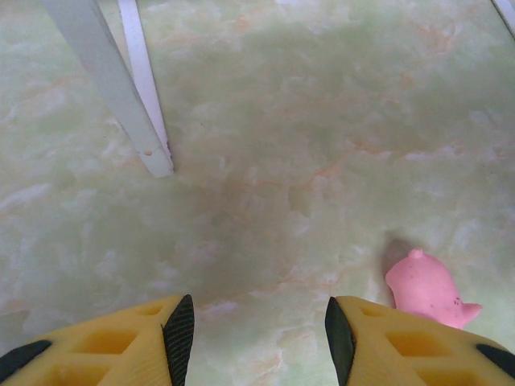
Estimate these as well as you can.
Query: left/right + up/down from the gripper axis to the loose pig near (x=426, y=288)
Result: Right 0.081 m, then down 0.043 m
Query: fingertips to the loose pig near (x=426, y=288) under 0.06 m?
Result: No
